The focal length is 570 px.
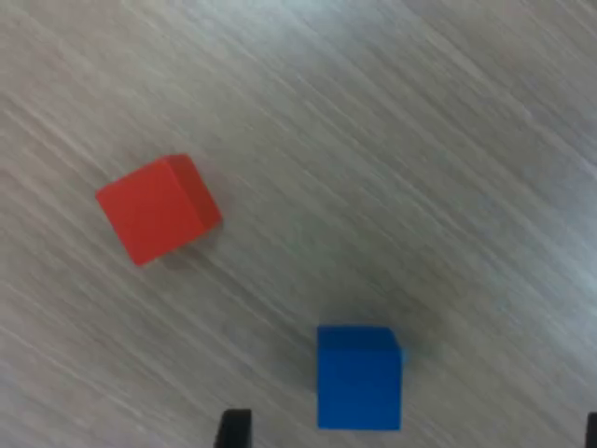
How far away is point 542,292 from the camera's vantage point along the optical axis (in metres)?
0.194

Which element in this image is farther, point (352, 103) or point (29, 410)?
point (29, 410)

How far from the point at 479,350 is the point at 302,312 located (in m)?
0.062

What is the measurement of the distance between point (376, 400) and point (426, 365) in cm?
3.3

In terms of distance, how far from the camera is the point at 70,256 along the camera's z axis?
0.652 ft

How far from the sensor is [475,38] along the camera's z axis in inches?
7.21

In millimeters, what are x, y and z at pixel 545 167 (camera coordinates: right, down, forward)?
(81, -19, 188)

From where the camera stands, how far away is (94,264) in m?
0.199

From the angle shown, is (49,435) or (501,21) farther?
(49,435)

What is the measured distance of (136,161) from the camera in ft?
0.633

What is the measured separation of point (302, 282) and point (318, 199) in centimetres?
2.9

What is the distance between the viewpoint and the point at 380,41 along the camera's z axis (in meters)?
0.184

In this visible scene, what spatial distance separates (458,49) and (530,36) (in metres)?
0.023

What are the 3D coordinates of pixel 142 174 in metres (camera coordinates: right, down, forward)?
(-0.045, -0.015, 0.166)

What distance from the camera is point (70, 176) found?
195 mm

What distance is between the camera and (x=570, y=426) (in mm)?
201

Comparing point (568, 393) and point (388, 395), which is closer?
point (388, 395)

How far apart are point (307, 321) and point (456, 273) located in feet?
0.176

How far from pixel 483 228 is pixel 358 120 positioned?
5.5 cm

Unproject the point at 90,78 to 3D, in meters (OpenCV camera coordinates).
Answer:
(-0.068, -0.048, 0.190)

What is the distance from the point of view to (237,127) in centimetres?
19.0
